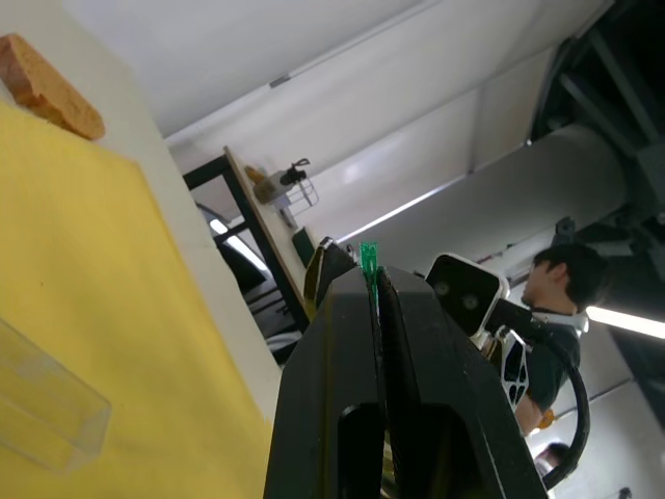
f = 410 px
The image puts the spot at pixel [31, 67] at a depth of 38 cm.
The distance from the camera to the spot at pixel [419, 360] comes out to 6 cm.
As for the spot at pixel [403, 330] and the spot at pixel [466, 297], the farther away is the spot at pixel [466, 297].
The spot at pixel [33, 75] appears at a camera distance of 37 cm.
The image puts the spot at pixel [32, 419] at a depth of 20 cm.
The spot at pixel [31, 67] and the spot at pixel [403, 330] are 46 cm apart.
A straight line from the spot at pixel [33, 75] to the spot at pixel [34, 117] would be 5 cm long.
